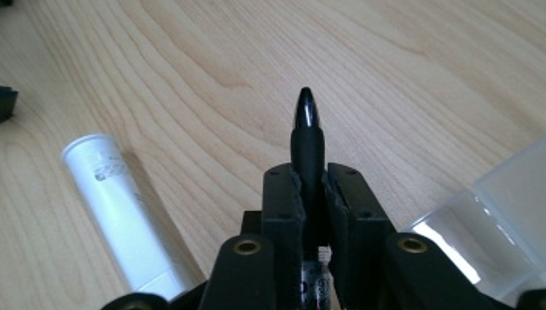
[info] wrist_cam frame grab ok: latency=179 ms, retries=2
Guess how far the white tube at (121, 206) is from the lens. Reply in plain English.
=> The camera is 0.15 m from the white tube at (121, 206).
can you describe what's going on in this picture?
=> a black gripper is holding a black pen-like object with a glossy pointed tip above a light wood-grain surface. a white cylinder lies to the left and a clear box-like container sits at the right edge. a bit of something dark also pokes in at the left edge.
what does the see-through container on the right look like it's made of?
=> it looks like it's made of clear plastic.
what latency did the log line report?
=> 179 ms
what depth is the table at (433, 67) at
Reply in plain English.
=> It's 0.20 m away.
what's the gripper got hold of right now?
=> a black pen-like object
